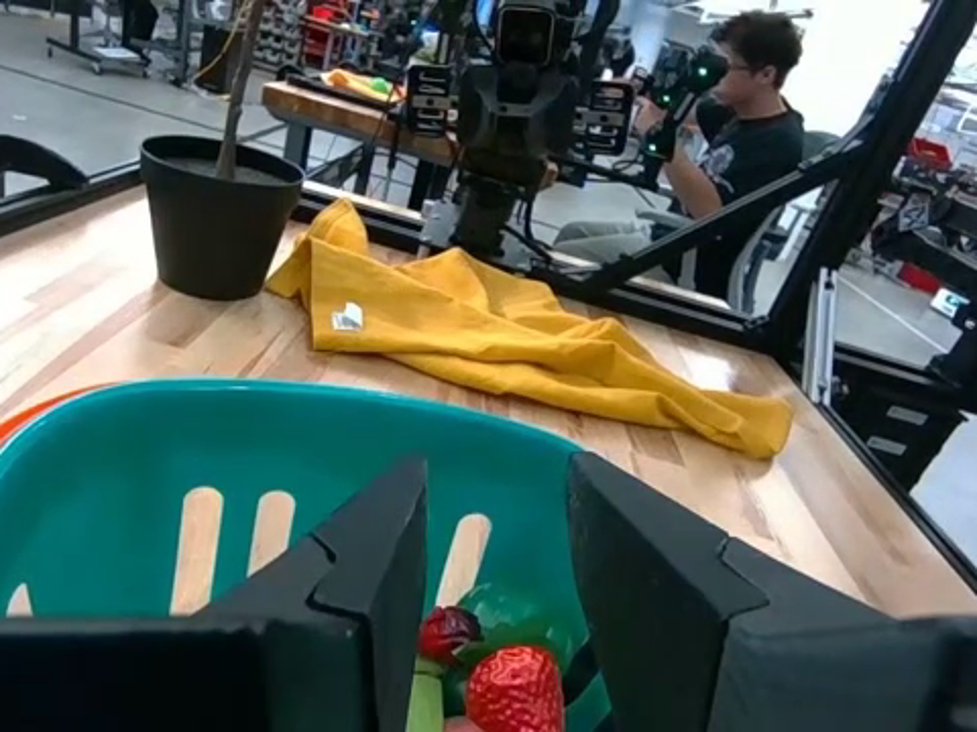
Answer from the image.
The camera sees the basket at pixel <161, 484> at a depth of 0.23 m.
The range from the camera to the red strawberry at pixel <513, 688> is 0.20 m.
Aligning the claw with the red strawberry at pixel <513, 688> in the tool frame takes 0.01 m to the right and 0.11 m down.
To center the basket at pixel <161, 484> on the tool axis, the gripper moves 0.11 m to the left and 0.06 m down.
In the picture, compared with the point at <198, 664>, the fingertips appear higher.
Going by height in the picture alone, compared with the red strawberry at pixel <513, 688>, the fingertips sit higher.
